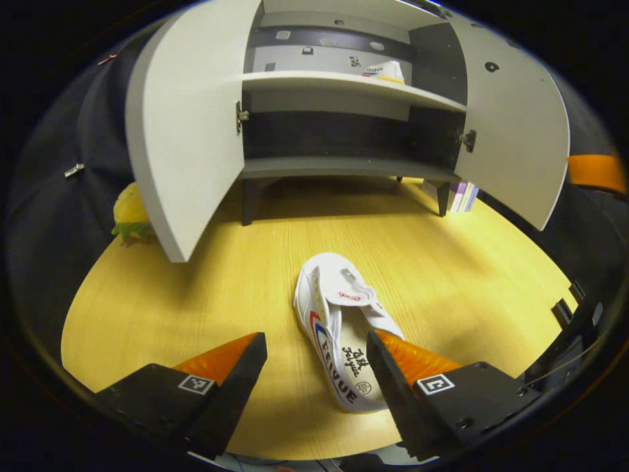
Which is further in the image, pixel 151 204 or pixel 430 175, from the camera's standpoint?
pixel 430 175

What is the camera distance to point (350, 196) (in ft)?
1.63

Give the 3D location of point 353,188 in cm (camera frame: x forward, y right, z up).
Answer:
(54.1, 10.4, 14.5)

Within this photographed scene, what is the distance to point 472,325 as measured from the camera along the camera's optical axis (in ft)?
0.65

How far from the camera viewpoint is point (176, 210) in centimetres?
11.2

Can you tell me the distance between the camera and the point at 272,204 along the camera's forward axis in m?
0.45

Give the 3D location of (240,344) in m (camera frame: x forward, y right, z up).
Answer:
(0.119, -0.050, -0.084)

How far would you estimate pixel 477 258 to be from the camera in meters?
0.32

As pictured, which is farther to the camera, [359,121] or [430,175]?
[359,121]

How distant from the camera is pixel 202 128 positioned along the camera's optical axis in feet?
0.46

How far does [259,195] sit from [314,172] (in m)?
0.11

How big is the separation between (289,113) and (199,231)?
0.52 metres

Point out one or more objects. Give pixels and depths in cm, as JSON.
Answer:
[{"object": "wooden floor", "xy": [190, 295], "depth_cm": 23.3}, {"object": "white canvas sneaker", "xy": [345, 331], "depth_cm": 19.1}]

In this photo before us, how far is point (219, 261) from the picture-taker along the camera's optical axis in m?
0.29

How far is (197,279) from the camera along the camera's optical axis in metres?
0.26

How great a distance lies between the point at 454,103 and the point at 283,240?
47.2cm

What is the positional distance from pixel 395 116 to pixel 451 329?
2.124 feet
